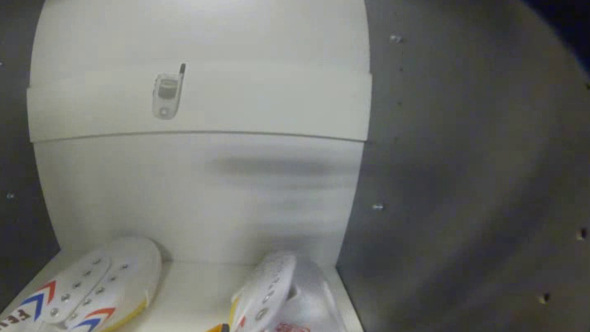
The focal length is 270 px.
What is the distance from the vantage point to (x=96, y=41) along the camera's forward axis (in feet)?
0.599

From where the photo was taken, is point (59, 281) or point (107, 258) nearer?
point (59, 281)

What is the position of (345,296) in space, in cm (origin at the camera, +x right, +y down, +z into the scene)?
(5.6, 14.2, 23.5)

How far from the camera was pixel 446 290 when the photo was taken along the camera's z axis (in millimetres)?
118

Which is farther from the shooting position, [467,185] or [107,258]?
[107,258]

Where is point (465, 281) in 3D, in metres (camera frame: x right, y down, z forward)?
(0.091, 0.058, 0.106)

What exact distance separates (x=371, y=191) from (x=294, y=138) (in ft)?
0.277

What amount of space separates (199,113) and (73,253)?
0.820 ft

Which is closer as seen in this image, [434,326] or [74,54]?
[434,326]

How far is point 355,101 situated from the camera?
238 millimetres

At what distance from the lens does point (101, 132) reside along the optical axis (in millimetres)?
208

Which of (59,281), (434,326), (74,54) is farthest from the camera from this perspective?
(74,54)

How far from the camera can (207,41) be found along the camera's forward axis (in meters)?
0.205

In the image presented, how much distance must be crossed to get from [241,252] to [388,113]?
211 mm

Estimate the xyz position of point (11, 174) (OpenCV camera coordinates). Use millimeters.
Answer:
(-275, -13, 160)

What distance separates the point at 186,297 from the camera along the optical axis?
0.205 meters

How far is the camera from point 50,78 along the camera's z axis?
179mm

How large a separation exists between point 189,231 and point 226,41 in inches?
8.36

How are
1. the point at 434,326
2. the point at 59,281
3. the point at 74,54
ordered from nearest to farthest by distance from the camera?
the point at 434,326 < the point at 59,281 < the point at 74,54

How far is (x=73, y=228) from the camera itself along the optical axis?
228 mm

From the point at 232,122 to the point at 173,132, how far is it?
5.3cm

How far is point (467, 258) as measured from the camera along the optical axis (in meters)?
0.111

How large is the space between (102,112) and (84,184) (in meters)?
0.090
